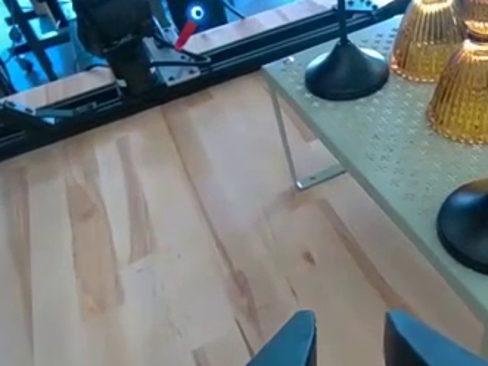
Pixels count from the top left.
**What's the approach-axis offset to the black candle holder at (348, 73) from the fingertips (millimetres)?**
301 millimetres

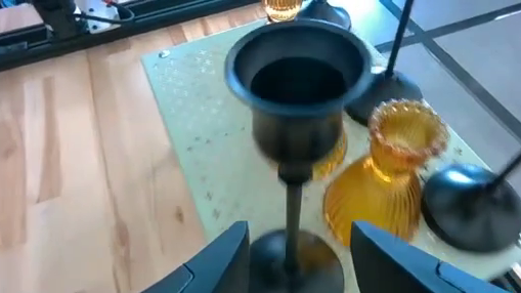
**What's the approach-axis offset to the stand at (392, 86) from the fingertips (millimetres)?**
185 millimetres

